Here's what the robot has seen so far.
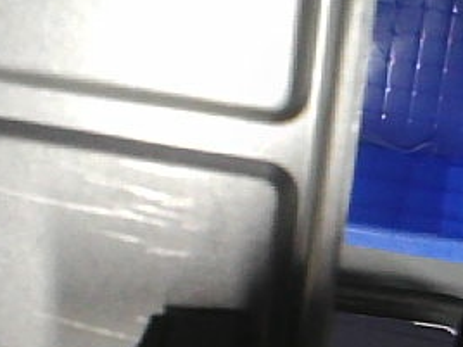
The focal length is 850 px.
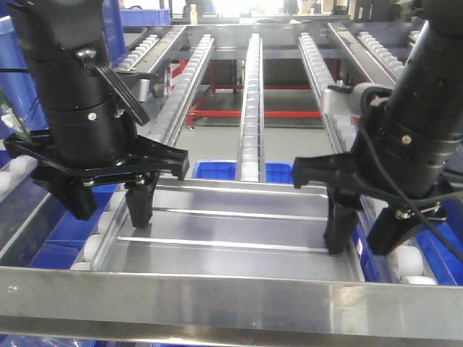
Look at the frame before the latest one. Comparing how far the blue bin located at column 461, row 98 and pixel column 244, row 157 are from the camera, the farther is the blue bin located at column 461, row 98.
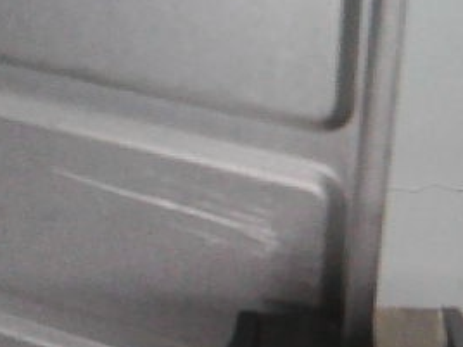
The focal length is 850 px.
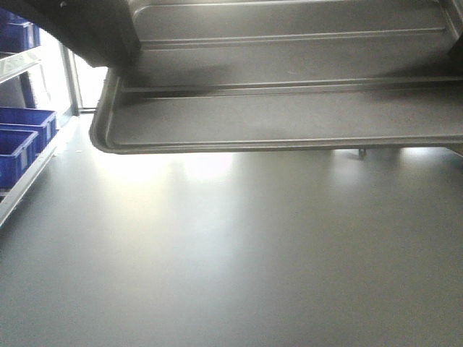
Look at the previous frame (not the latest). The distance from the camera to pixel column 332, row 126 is 10.1 centimeters.
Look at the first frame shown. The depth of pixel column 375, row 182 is 64.9 centimeters.
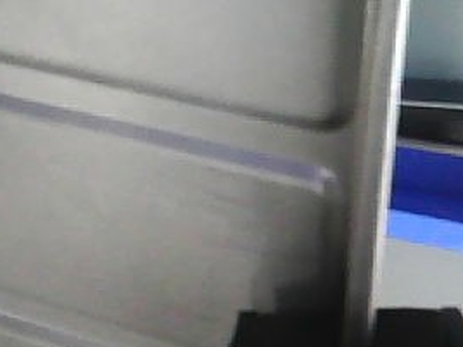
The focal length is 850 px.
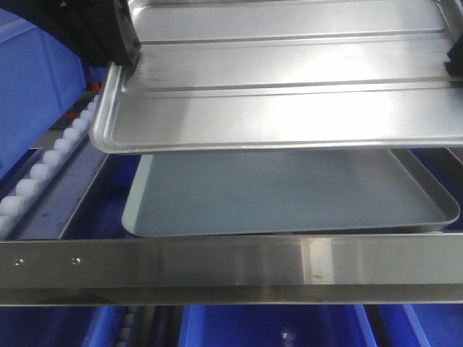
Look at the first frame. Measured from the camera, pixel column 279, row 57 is 10.6 centimeters away.
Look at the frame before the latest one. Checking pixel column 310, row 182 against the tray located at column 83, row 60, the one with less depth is pixel column 310, row 182.
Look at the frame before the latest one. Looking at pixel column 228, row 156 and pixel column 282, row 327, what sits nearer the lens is pixel column 282, row 327.
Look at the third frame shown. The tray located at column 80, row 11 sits 11.0 centimeters from the camera.
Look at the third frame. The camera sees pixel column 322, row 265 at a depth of 10.8 centimeters.
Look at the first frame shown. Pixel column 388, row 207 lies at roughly 63.9 centimeters from the camera.
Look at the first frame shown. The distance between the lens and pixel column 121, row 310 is 12.3 centimeters.
